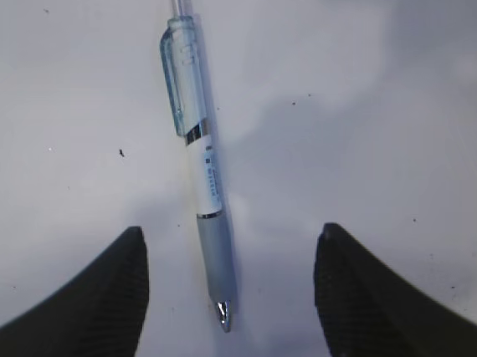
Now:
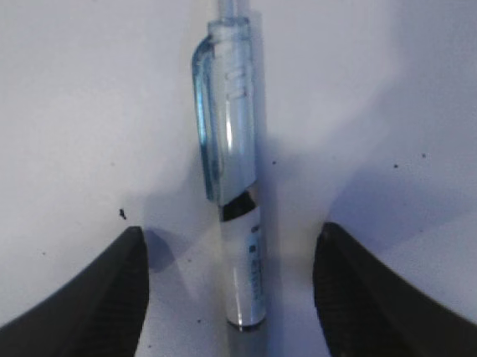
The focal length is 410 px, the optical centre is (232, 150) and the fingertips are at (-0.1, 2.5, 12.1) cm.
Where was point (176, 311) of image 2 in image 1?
[162, 218]
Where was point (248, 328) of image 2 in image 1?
[210, 215]
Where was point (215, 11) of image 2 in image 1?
[171, 14]
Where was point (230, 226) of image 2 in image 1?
[192, 147]
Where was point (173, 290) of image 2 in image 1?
[159, 203]
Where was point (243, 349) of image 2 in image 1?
[209, 231]
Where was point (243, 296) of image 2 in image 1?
[204, 194]
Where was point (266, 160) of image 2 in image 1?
[212, 106]
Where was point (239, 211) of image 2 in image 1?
[197, 136]
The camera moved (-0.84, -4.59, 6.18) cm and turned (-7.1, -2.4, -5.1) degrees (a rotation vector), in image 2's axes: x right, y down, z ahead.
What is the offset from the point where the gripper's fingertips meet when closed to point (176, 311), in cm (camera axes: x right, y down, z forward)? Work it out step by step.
In image 1: (162, 218)
Lens distortion: small
Without the rotation = (162, 218) rotated by (7.1, 2.4, 5.1) degrees = (177, 161)
Parallax in y = 161 - 311 = -150 px
Pixels from centre = 161 - 150 = 11 px
Depth = (focal length · move down - pixels from centre · move ahead) / parallax = (410 · (-4.59) - 11 · 6.18) / (-150) = (-1881.9 - 67.98) / (-150) = -1949.88 / (-150) = 13.0 cm
Right of the camera = (x - centre x) · depth / focal length = (176 - 232) · 13.0 / 410 = -1.8 cm
Down from the camera = (y - centre y) · depth / focal length = (311 - 150) · 13.0 / 410 = 5.1 cm
From the fingertips = (right, down, depth) - fingertips = (-1.8, 5.1, 13.0) - (-0.1, 2.5, 12.1) = (-1.7, 2.6, 0.9) cm
If I closed now, would that point be between the fingertips? no
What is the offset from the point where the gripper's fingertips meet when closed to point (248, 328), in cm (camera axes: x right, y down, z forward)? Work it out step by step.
In image 1: (210, 215)
Lens distortion: small
Without the rotation = (210, 215) rotated by (7.1, 2.4, 5.1) degrees = (224, 162)
Parallax in y = 162 - 328 = -166 px
Pixels from centre = 162 - 150 = 12 px
Depth = (focal length · move down - pixels from centre · move ahead) / parallax = (410 · (-4.59) - 12 · 6.18) / (-166) = (-1881.9 - 74.16) / (-166) = -1956.06 / (-166) = 11.8 cm
Right of the camera = (x - centre x) · depth / focal length = (248 - 232) · 11.8 / 410 = 0.5 cm
Down from the camera = (y - centre y) · depth / focal length = (328 - 150) · 11.8 / 410 = 5.1 cm
From the fingertips = (right, down, depth) - fingertips = (0.5, 5.1, 11.8) - (-0.1, 2.5, 12.1) = (0.6, 2.6, -0.3) cm
If I closed now, would that point be between the fingertips? no
